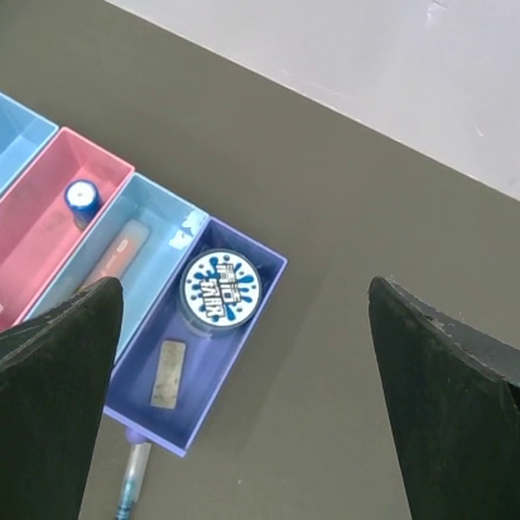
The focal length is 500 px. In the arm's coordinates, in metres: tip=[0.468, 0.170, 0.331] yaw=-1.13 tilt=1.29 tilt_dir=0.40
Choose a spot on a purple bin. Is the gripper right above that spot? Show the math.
Purple bin: pixel (211, 356)
Where the gripper would land: (196, 386)
Error right in the image ≈ 0.012 m
Error up in the image ≈ 0.025 m
Image right, in the arm's axes = (cos(yaw), sin(yaw)) = (cos(-1.13), sin(-1.13)) = (0.427, -0.904)
Image up, in the arm's axes = (-sin(yaw), cos(yaw)) = (0.904, 0.427)
Move = error right × image right + error up × image up = 0.012 × (0.427, -0.904) + 0.025 × (0.904, 0.427) = (0.028, 0.000) m
New position = tip + move = (0.468, 0.170) + (0.028, 0.000) = (0.496, 0.170) m
Length of the move = √(0.028² + 0.000²) = 0.028 m
Lined up (within 0.02 m)? 0.028 ≥ 0.02, so no
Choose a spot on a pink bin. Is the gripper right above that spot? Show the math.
Pink bin: pixel (3, 266)
Where the gripper would land: (196, 386)
Error right in the image ≈ -0.176 m
Error up in the image ≈ 0.096 m
Image right, in the arm's axes = (cos(yaw), sin(yaw)) = (cos(-1.13), sin(-1.13)) = (0.427, -0.904)
Image up, in the arm's axes = (-sin(yaw), cos(yaw)) = (0.904, 0.427)
Move = error right × image right + error up × image up = -0.176 × (0.427, -0.904) + 0.096 × (0.904, 0.427) = (0.012, 0.200) m
New position = tip + move = (0.468, 0.170) + (0.012, 0.200) = (0.480, 0.370) m
Length of the move = √(0.012² + 0.200²) = 0.200 m
Lined up (within 0.02 m)? 0.200 ≥ 0.02, so no
